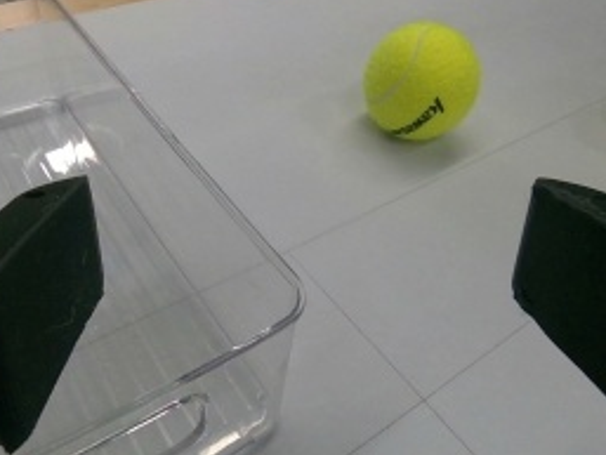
<question>which of the surface at (x=298, y=166) and the surface at (x=140, y=291) does the camera see from farther away
Use a full sentence.</question>
<answer>In terms of distance to the camera, between the surface at (x=298, y=166) and the surface at (x=140, y=291) the larger belongs to the surface at (x=298, y=166).</answer>
<question>For the surface at (x=154, y=1) and the surface at (x=62, y=62), how much farther from the camera is the first? Report lengths in meters. Use a full sentence.</question>
<answer>Subtracting the depth of the surface at (x=62, y=62) from that of the surface at (x=154, y=1) gives 0.156 meters.</answer>
<question>In this picture, how far from the camera is the surface at (x=468, y=133)? Report lengths in meters. Use a full sentence.</question>
<answer>The distance between the lens and the surface at (x=468, y=133) is 0.336 meters.</answer>
<question>For the surface at (x=189, y=340) and the surface at (x=196, y=130), which is farther from the camera? Use a full sentence.</question>
<answer>Between the surface at (x=189, y=340) and the surface at (x=196, y=130), the object deeper in the scene is the surface at (x=196, y=130).</answer>
